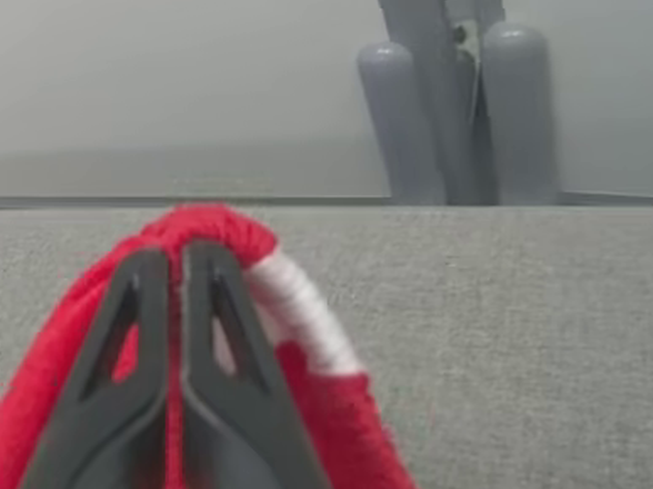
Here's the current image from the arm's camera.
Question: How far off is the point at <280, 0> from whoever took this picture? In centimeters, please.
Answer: Depth: 53.4 centimeters.

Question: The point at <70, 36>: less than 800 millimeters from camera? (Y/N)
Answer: Y

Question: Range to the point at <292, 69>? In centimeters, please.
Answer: The camera is 58.4 centimeters from the point at <292, 69>.

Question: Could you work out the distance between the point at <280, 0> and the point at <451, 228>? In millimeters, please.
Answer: Straight line: 294 millimeters.

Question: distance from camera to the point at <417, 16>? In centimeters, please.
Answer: The point at <417, 16> sits about 52.4 centimeters away.

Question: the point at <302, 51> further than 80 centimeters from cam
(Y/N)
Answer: N

